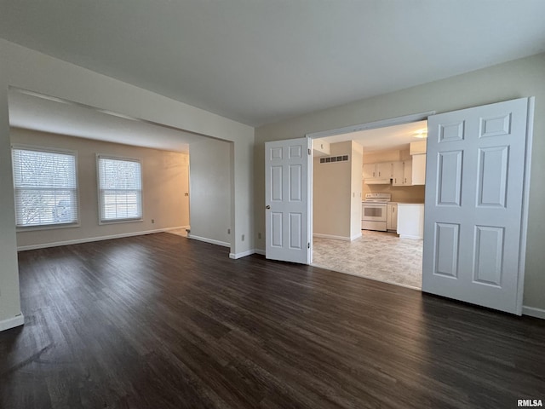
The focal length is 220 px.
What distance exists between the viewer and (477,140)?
2.32 m

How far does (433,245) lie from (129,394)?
319 centimetres

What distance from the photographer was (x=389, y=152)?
7.21 metres

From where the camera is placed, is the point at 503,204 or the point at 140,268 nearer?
the point at 503,204

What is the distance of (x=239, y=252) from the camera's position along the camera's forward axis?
4316mm

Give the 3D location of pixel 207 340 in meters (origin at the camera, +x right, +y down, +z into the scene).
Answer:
(-0.55, 1.16, 1.86)

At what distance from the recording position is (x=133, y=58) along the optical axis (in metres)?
2.18

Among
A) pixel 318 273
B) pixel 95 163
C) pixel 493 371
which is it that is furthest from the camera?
pixel 95 163

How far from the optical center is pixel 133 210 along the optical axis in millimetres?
6426

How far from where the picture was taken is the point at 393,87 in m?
2.79

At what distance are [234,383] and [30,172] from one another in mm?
6265

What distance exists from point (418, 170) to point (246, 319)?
6.22 meters

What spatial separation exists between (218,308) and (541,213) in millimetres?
3432

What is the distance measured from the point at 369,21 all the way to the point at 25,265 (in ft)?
19.4

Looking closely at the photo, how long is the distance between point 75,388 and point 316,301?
211 centimetres

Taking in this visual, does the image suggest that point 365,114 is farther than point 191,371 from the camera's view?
Yes

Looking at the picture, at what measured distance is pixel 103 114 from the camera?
11.8ft

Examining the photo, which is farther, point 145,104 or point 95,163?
point 95,163

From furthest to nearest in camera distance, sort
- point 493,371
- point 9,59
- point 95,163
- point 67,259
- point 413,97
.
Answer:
point 95,163 → point 67,259 → point 413,97 → point 9,59 → point 493,371

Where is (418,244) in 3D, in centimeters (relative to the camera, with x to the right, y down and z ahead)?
(349, 97, 520)

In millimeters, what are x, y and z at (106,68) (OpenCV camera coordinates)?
(-1795, -1472, 2361)

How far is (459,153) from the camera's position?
7.96 feet

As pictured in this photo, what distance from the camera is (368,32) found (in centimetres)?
185
